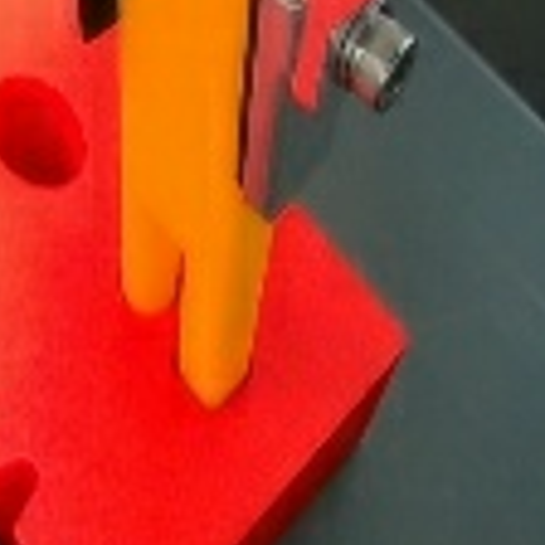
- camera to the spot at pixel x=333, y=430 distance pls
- 201 millimeters
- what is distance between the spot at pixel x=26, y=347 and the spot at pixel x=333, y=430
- 81 millimeters
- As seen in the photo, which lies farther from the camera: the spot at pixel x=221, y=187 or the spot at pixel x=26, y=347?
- The spot at pixel x=26, y=347
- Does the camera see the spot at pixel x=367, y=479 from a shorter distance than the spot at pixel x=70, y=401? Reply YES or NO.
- NO
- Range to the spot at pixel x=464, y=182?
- 308 millimeters
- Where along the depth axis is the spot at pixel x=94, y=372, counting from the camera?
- 194 millimeters
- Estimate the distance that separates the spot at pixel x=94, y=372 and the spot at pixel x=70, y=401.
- 9 millimeters
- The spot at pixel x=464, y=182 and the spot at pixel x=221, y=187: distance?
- 179 millimeters
